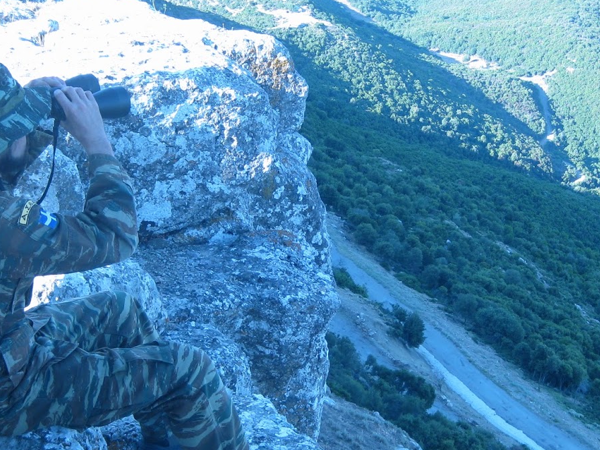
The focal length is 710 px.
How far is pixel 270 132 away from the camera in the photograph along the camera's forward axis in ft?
29.4

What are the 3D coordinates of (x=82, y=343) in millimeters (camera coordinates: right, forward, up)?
(-1199, 4098, -657)

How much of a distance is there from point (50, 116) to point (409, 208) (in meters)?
28.0

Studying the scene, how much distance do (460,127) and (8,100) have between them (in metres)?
66.4

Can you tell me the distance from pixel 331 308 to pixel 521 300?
845 inches

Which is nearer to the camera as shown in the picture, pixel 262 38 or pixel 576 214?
pixel 262 38

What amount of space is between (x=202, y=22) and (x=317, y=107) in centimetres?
3474

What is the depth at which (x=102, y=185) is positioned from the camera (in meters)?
3.59

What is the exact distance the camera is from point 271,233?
28.5 ft

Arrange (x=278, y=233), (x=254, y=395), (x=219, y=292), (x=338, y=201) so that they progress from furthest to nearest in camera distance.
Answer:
(x=338, y=201)
(x=278, y=233)
(x=219, y=292)
(x=254, y=395)

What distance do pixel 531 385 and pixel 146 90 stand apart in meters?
17.6

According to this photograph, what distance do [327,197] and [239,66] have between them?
728 inches

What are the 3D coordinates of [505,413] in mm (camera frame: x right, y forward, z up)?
(5770, 19705, -5286)

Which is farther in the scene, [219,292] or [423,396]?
[423,396]

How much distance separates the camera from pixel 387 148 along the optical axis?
40.7 metres

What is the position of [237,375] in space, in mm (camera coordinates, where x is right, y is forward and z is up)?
(-536, 6378, -1325)

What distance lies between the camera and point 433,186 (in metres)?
35.9

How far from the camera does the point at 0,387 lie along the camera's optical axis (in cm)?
348

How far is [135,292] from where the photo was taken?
6.12m

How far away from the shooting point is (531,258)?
3356 cm

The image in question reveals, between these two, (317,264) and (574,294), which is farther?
(574,294)

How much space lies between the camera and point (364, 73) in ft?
216

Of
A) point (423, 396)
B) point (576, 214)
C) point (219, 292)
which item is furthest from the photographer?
point (576, 214)
